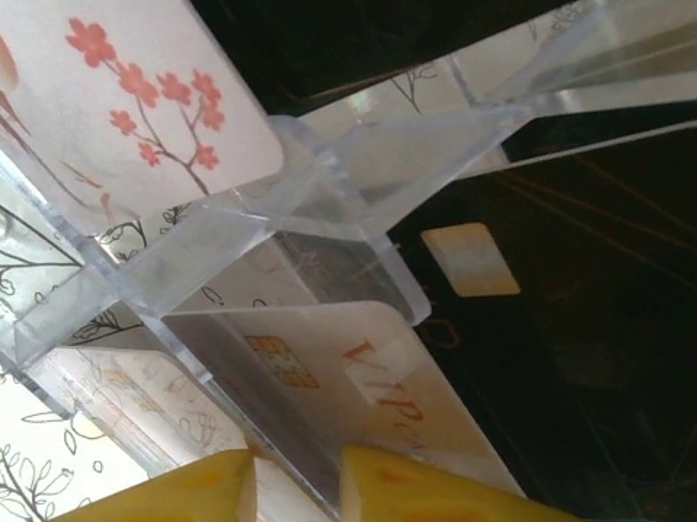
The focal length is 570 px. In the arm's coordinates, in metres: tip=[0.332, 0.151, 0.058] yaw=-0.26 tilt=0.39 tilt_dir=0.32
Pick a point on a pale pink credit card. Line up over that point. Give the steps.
Pale pink credit card: pixel (383, 381)
Spot straight below the gripper: (299, 472)
Offset right in the image: about 0.004 m
Offset up in the image: about 0.024 m
Image right, in the arm's axes = (cos(yaw), sin(yaw)) = (cos(-0.26), sin(-0.26)) = (0.966, -0.257)
Image up, in the arm's axes = (-sin(yaw), cos(yaw)) = (0.257, 0.966)
Move = offset right * image right + offset up * image up = 0.004 * (0.966, -0.257) + 0.024 * (0.257, 0.966) = (0.010, 0.022) m
Goal = tip + move = (0.332, 0.151) + (0.010, 0.022) = (0.342, 0.173) m
Length of the move = sqrt(0.010^2 + 0.022^2) = 0.024 m
Lined up before moving (within 0.02 m)? 0.024 >= 0.02, so no
